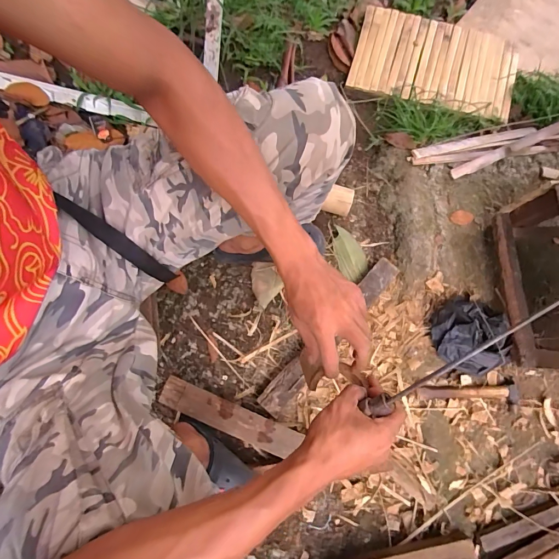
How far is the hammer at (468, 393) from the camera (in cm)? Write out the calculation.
Opposite edges: (420, 387), (519, 398)
Physical size parallel to the image plane ≈ 23.3 cm
Size in the image = √((519 − 420)² + (398 − 387)²) = 100 px
Focal length ≈ 350 px
Distance = focal length × physical size ÷ size in the image = 350 × 23.3 ÷ 100 = 81.5 cm
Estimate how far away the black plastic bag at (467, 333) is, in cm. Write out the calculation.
Opposite edges: (431, 341), (510, 341)
Physical size parallel to the image plane ≈ 18.6 cm
Size in the image = 510 − 431 = 79 px
Distance = focal length × physical size ÷ size in the image = 350 × 18.6 ÷ 79 = 82.4 cm
